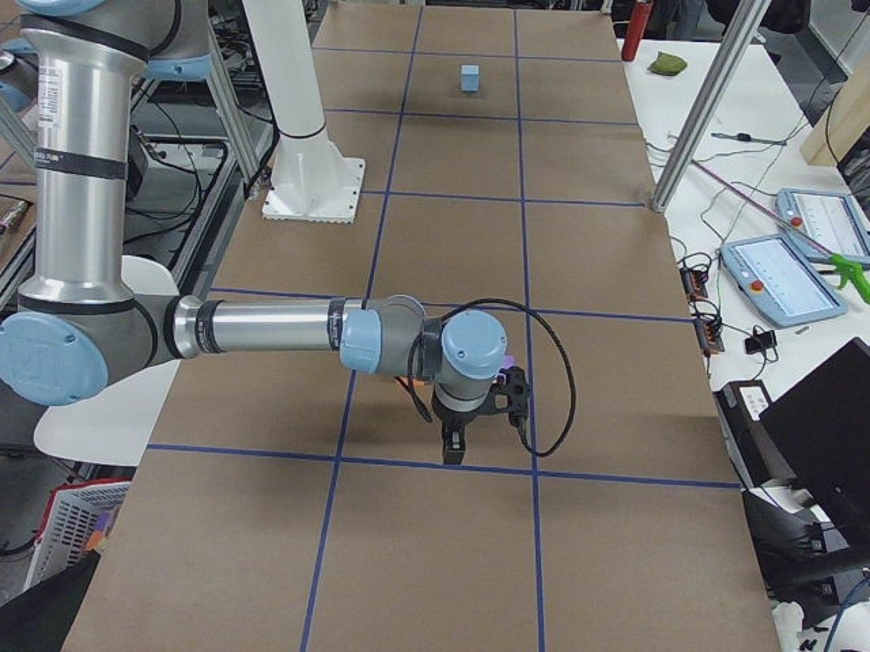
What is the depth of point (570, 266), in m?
1.32
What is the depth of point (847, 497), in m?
0.88
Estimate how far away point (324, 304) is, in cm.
72.4
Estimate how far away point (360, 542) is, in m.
0.93
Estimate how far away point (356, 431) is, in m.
1.05
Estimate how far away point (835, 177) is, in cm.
169.8
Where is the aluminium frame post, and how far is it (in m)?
(712, 106), 1.149 m
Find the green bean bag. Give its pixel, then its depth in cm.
(666, 64), 203.6 cm
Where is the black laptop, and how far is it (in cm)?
(820, 427), 86.7 cm
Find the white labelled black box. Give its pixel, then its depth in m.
(741, 406), 1.134 m
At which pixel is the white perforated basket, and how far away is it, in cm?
(74, 510), 164.2 cm
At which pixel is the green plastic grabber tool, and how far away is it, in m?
(847, 268), 1.332 m
